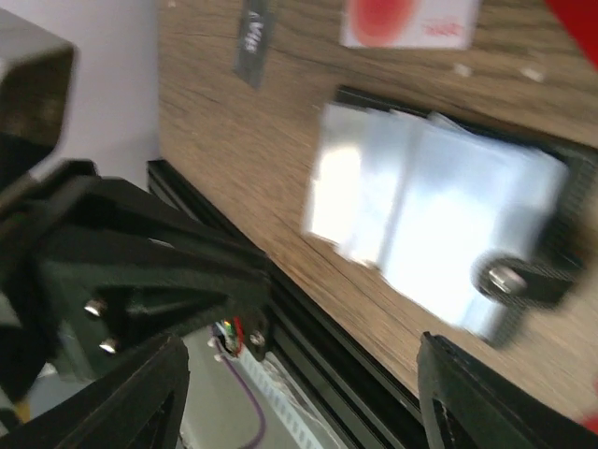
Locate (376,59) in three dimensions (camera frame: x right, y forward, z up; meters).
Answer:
(0.048, 0.219, 0.099)

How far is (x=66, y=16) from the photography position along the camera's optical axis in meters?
0.472

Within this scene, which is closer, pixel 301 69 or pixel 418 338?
pixel 418 338

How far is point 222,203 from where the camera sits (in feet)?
1.376

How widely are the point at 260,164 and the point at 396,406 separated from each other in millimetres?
232

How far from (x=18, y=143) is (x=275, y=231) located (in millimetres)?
243

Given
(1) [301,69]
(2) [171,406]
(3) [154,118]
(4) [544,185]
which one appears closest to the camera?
(2) [171,406]

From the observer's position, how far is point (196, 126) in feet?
1.437

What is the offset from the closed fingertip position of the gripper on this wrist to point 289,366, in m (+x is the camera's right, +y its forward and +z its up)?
(-0.010, 0.268, -0.107)

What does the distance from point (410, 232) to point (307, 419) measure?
0.782 feet

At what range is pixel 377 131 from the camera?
212mm

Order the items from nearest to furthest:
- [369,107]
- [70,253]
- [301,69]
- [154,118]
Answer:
[70,253] < [369,107] < [301,69] < [154,118]

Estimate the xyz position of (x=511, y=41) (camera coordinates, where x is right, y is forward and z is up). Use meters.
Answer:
(0.095, 0.161, 0.081)

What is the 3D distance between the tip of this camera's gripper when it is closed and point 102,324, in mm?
82

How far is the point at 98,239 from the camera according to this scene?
4.95 inches

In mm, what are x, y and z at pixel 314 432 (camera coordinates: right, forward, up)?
(16, 341, -196)

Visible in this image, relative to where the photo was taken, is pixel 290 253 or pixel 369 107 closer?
pixel 369 107

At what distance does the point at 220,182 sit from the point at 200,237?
274 mm

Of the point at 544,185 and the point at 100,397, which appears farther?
the point at 544,185

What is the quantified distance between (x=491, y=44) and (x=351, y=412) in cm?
27.3

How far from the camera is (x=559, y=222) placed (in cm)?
15.4

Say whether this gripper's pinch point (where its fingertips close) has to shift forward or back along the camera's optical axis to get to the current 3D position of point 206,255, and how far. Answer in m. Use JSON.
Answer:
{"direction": "forward", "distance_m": 0.046}

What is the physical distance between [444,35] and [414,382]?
0.209 metres

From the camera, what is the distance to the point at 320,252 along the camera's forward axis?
29.4cm

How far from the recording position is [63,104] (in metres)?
0.129

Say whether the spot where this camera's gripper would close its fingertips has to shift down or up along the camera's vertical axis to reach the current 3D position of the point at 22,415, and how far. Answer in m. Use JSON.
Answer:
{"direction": "down", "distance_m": 0.033}

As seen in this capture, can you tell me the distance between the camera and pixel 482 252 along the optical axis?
0.175 metres
